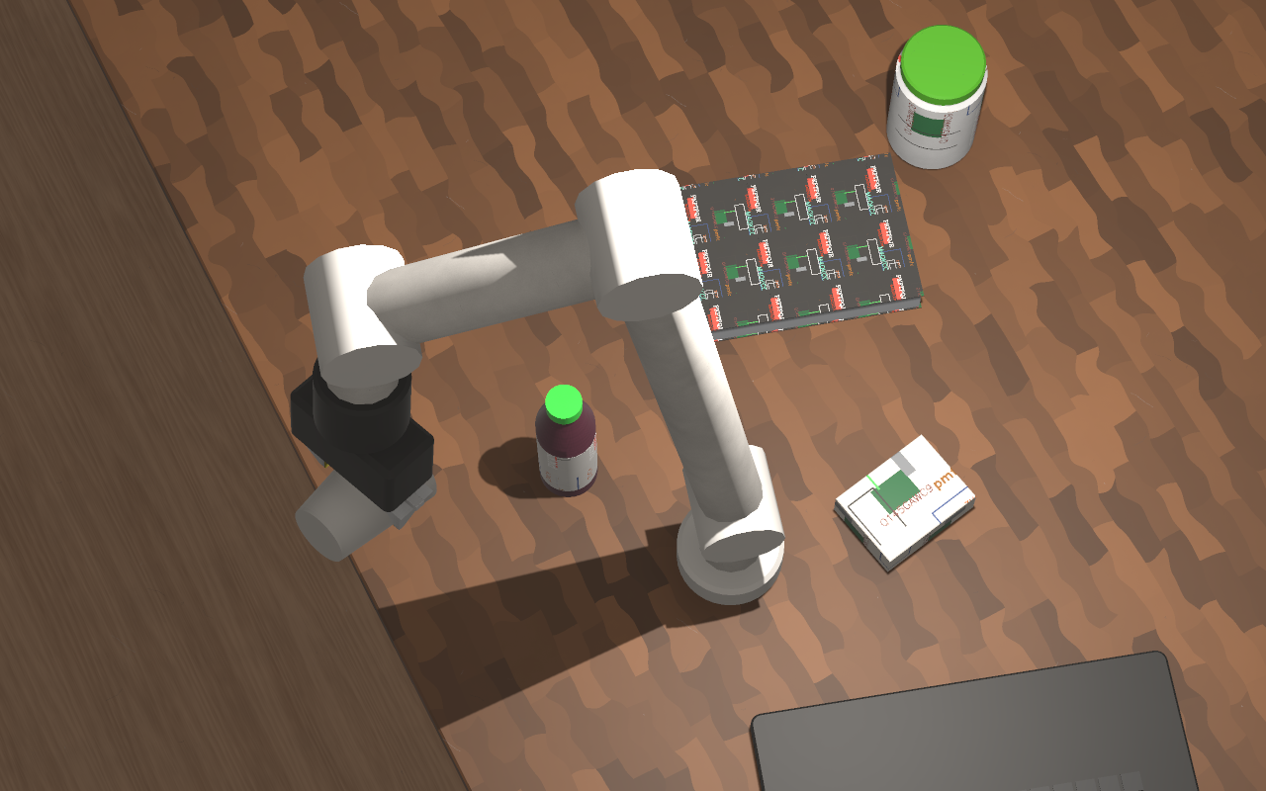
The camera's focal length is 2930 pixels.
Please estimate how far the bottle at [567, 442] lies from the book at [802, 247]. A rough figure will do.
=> 0.3 meters
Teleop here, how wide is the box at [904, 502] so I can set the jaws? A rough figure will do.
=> 0.1 meters
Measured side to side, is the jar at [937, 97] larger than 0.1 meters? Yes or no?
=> No
